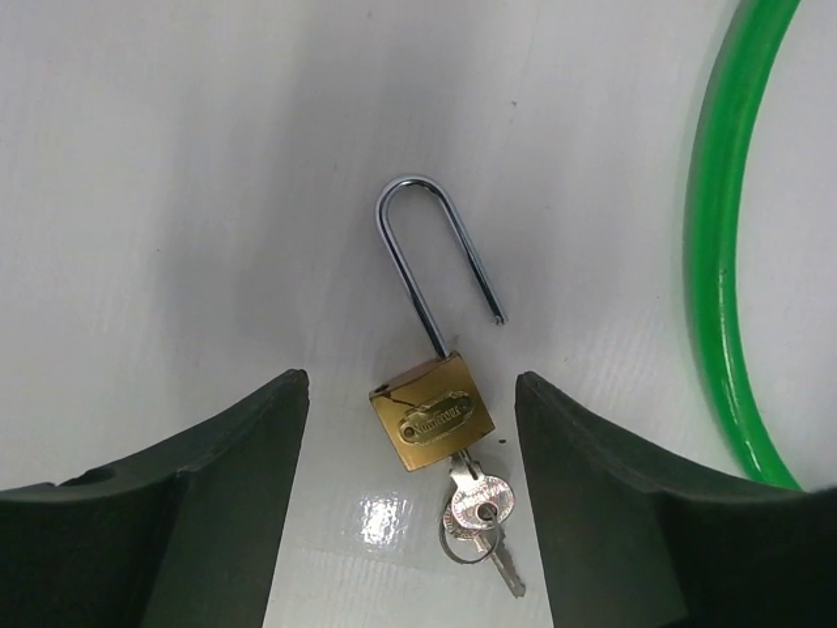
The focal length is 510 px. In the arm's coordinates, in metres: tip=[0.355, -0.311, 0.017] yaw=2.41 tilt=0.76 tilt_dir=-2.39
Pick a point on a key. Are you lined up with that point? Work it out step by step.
Key: pixel (480, 491)
Where the gripper would land if lowered vertically: (408, 385)
Offset right in the image ≈ 0.022 m
Offset up in the image ≈ -0.034 m
Image right, in the arm's axes = (cos(yaw), sin(yaw)) = (cos(2.41), sin(2.41)) = (-0.744, 0.668)
Image up, in the arm's axes = (-sin(yaw), cos(yaw)) = (-0.668, -0.744)
Move = offset right · image right + offset up · image up = 0.022 · (-0.744, 0.668) + (-0.034) · (-0.668, -0.744) = (0.006, 0.040) m
Goal = tip + move = (0.355, -0.311) + (0.006, 0.040) = (0.361, -0.271) m
Length of the move = √(0.006² + 0.040²) = 0.040 m
Lined up (within 0.02 m)? 0.040 ≥ 0.02, so no
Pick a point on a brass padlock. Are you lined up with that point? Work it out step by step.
Brass padlock: pixel (432, 411)
Where the gripper would land if lowered vertically: (408, 385)
Offset right in the image ≈ 0.007 m
Offset up in the image ≈ -0.006 m
Image right, in the arm's axes = (cos(yaw), sin(yaw)) = (cos(2.41), sin(2.41)) = (-0.744, 0.668)
Image up, in the arm's axes = (-sin(yaw), cos(yaw)) = (-0.668, -0.744)
Move = offset right · image right + offset up · image up = 0.007 · (-0.744, 0.668) + (-0.006) · (-0.668, -0.744) = (-0.001, 0.009) m
Goal = tip + move = (0.355, -0.311) + (-0.001, 0.009) = (0.354, -0.302) m
Length of the move = √((-0.001)² + 0.009²) = 0.009 m
Lined up (within 0.02 m)? 0.009 < 0.02, so yes
